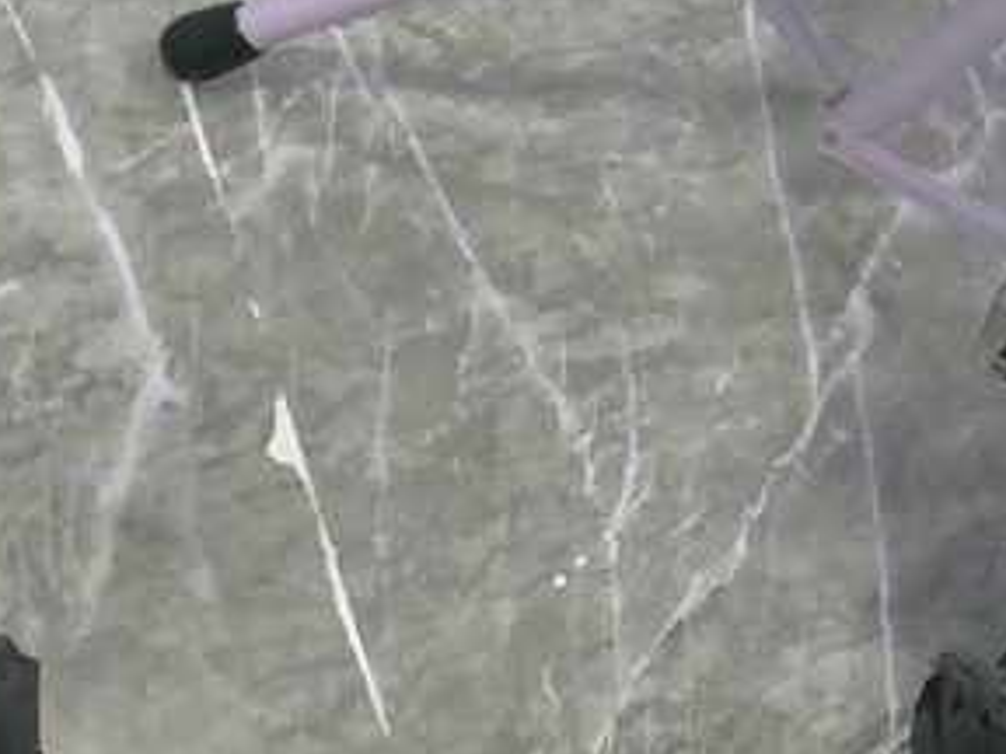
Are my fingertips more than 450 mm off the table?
Nope
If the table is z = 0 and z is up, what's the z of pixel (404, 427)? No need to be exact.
~0 mm
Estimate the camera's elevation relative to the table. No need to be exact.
~378 mm
